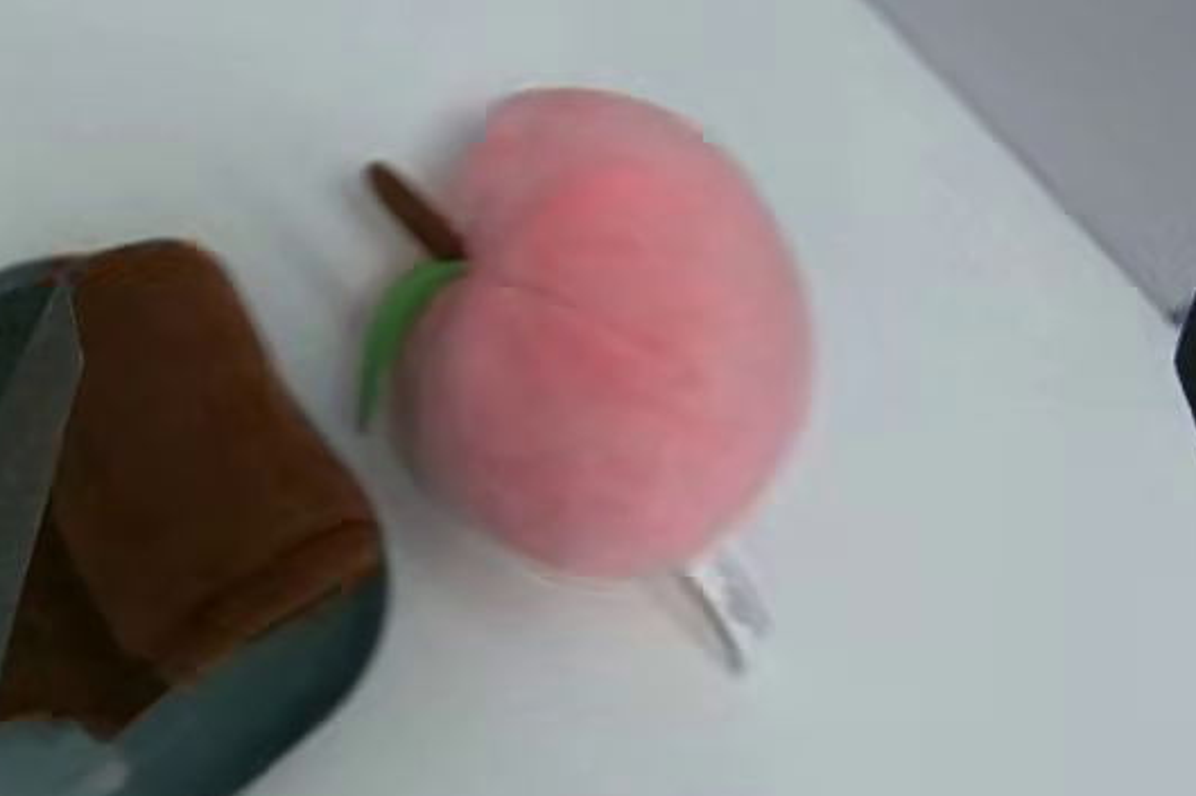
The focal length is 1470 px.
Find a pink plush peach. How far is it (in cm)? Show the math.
Position in the image: (602, 369)
Opposite edges: (491, 531), (716, 149)
Apparent size = √((716 - 491)² + (531 - 149)²) = 443 px
Physical size ≈ 10.7 cm
Distance = focal length · physical size / apparent size = 1470 · 10.7 / 443 = 35.5 cm
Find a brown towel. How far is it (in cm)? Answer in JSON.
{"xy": [209, 521], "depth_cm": 29.2}
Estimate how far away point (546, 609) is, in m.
0.389
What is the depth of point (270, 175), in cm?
41.4
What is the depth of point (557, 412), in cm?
32.9
